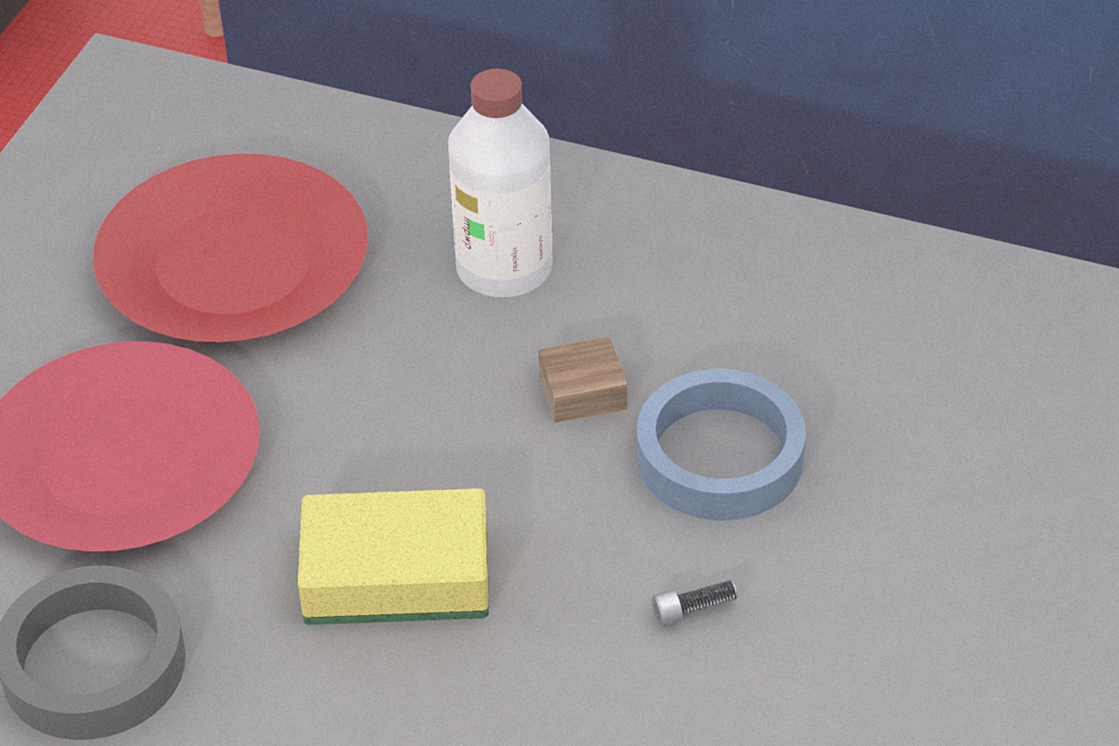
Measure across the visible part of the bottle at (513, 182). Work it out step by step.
Actual span ≈ 6.0 cm
Endpoints: (451, 184), (550, 181)
Span in the image = √((550 - 451)² + (184 - 181)²) = 99 px
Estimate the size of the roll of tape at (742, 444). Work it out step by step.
Actual span ≈ 9.6 cm
Endpoints: (637, 444), (804, 444)
Span in the image = 804 - 637 = 167 px
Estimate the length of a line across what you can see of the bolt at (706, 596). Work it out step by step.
Actual span ≈ 4.8 cm
Endpoints: (654, 612), (736, 588)
Span in the image = √((736 - 654)² + (612 - 588)²) = 85 px
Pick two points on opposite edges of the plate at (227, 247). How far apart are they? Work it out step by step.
Actual span ≈ 17.2 cm
Endpoints: (93, 247), (366, 247)
Span in the image = 366 - 93 = 273 px
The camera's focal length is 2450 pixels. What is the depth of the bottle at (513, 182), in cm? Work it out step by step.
Distance from the camera = focal length × actual span / span in the image = 2450 × 6.0 / 99 = 148.5 cm
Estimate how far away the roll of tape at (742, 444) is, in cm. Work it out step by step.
Distance from the camera = focal length × actual span / span in the image = 2450 × 9.6 / 167 = 140.8 cm
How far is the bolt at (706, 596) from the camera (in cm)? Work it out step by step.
Distance from the camera = focal length × actual span / span in the image = 2450 × 4.8 / 85 = 138.4 cm
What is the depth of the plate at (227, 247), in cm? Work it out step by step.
Distance from the camera = focal length × actual span / span in the image = 2450 × 17.2 / 273 = 154.4 cm
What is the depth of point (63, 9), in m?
2.744
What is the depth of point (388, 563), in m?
1.339
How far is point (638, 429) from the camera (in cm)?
142.0
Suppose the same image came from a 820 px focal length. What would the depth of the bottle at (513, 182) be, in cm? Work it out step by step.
Distance from the camera = focal length × actual span / span in the image = 820 × 6.0 / 99 = 49.7 cm
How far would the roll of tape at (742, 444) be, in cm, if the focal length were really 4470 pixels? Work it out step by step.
Distance from the camera = focal length × actual span / span in the image = 4470 × 9.6 / 167 = 257.0 cm
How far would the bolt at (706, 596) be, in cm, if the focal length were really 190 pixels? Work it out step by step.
Distance from the camera = focal length × actual span / span in the image = 190 × 4.8 / 85 = 10.7 cm
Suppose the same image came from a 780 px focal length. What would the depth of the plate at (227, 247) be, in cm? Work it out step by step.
Distance from the camera = focal length × actual span / span in the image = 780 × 17.2 / 273 = 49.1 cm
